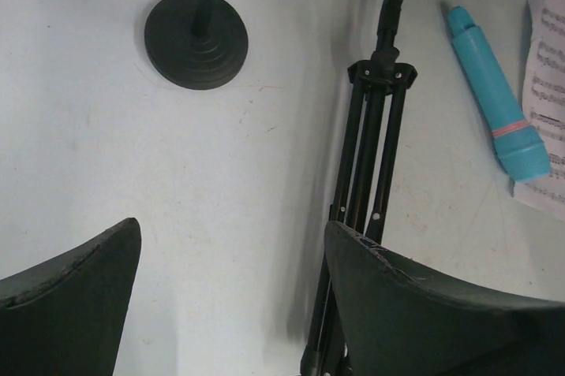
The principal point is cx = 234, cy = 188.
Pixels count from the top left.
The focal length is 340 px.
Along the camera's axes (x right, y down, z forward), how many cm is the blue toy microphone from the gripper's fingertips in x, in y, and in z? Make each value positive if it lies on that axis's positive side of the fingertips. -> (33.8, -7.3, 25.0)
